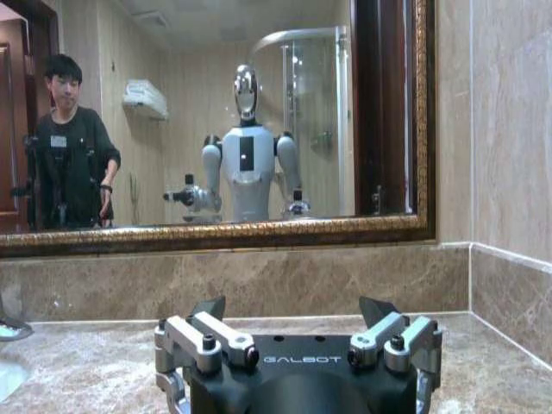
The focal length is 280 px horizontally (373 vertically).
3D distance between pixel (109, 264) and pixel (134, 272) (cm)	6.7
